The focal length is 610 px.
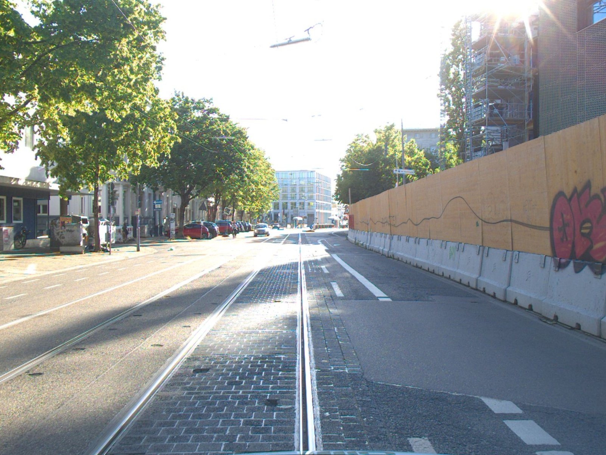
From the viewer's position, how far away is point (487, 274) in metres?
14.2

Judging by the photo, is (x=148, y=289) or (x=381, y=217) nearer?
(x=148, y=289)

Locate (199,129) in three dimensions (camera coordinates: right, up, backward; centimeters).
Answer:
(-845, 765, -5002)

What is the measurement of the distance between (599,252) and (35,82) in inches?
591

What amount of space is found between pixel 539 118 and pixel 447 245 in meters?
27.8

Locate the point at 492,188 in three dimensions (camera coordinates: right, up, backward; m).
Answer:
(4.30, 0.85, -13.75)

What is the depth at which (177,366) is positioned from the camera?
22.0 feet

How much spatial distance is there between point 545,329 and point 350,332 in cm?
312

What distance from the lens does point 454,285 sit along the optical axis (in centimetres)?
1542

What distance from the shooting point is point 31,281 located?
57.5 feet

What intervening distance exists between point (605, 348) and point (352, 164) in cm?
7201

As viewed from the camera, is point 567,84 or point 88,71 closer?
point 88,71

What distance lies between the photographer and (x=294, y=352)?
7263 millimetres

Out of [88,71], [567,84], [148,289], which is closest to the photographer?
[148,289]

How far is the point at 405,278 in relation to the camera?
17217mm

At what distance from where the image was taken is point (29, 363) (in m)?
6.94

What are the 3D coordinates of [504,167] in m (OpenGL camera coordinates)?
(4.28, 1.22, -12.90)

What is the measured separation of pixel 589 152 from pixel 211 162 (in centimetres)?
4321

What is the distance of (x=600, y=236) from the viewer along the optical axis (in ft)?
29.2

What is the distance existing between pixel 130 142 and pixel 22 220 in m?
7.65

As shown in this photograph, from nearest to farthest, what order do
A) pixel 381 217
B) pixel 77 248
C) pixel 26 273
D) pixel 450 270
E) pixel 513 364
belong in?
pixel 513 364
pixel 450 270
pixel 26 273
pixel 77 248
pixel 381 217

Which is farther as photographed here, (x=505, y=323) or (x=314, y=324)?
(x=505, y=323)

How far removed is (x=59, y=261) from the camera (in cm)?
2517
